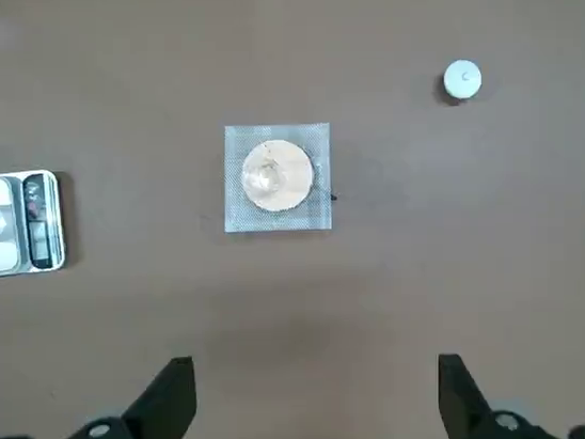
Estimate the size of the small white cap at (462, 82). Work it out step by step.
Real span: about 5.4 cm
Edge pixels: (462, 60), (462, 98)
Span in pixels = 98 - 60 = 38 px
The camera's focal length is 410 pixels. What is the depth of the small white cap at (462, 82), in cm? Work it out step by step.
Depth = focal length * real span / span in pixels = 410 * 5.4 / 38 = 58.3 cm
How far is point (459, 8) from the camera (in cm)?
61.1
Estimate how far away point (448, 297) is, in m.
0.612
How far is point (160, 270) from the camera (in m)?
0.623
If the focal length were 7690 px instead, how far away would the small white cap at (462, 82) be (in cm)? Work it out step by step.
Depth = focal length * real span / span in pixels = 7690 * 5.4 / 38 = 1092.8 cm
